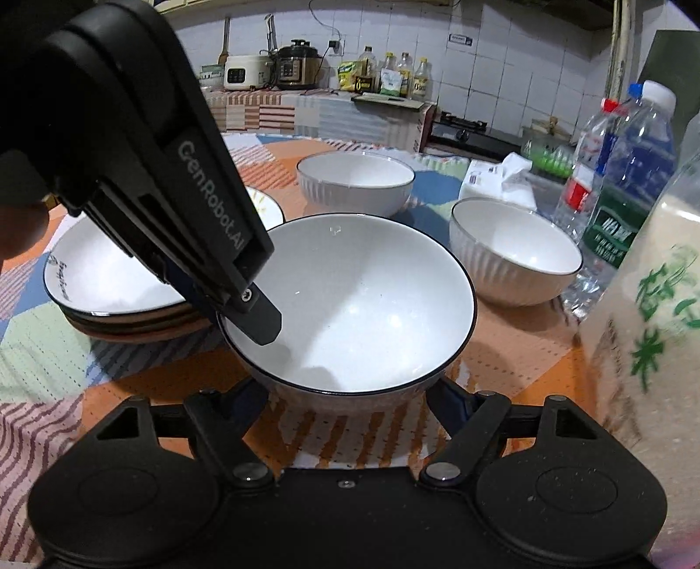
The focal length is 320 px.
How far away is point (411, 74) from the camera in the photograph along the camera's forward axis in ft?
4.31

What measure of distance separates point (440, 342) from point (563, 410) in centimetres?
7.3

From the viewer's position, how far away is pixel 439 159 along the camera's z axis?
561 mm

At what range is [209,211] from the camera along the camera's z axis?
0.248 feet

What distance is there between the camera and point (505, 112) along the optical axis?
1.30m

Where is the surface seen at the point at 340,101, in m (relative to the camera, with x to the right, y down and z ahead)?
(-0.024, -0.838, 1.159)

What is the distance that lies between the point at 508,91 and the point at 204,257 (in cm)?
177.8

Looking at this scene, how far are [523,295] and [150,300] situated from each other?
26.6cm

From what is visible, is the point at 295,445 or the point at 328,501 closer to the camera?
the point at 328,501

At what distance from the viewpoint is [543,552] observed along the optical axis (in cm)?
3.2

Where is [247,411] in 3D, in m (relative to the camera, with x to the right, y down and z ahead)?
(-0.035, 0.038, 0.109)

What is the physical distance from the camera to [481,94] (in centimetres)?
129.0

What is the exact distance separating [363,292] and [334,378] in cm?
5.3

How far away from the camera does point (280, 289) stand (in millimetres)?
173

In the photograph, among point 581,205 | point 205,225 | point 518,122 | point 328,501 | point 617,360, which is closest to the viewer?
point 328,501

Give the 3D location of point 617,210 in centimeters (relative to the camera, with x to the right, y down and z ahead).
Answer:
(21.5, -7.5, 18.4)

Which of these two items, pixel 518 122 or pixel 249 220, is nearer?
pixel 249 220

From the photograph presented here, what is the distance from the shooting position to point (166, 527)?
38mm

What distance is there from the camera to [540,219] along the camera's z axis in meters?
0.26

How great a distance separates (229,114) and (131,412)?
5.363 feet

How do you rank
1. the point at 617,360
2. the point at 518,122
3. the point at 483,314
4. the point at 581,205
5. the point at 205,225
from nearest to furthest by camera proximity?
1. the point at 205,225
2. the point at 617,360
3. the point at 483,314
4. the point at 581,205
5. the point at 518,122

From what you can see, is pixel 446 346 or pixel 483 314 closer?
pixel 446 346

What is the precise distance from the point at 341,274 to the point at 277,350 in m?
0.06
